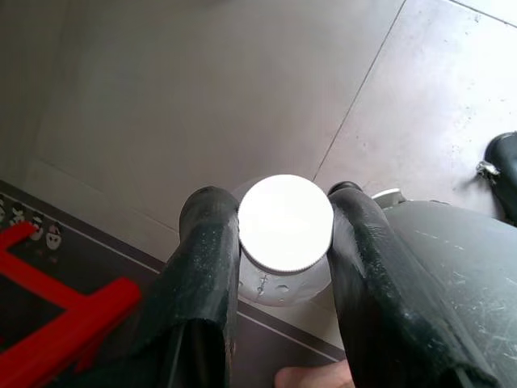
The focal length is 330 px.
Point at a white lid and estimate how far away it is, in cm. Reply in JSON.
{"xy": [284, 221], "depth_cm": 9.0}
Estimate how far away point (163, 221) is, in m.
0.693
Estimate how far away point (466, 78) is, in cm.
54.5
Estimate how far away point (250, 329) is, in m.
0.692
